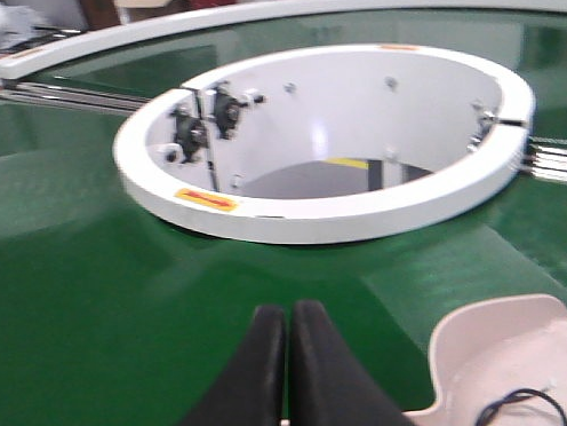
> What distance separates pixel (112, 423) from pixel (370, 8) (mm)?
1386 mm
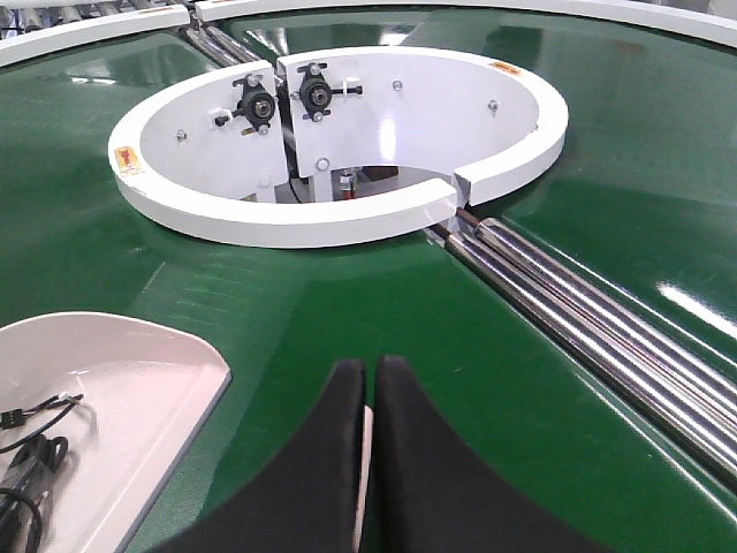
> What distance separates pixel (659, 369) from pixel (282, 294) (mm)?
334 mm
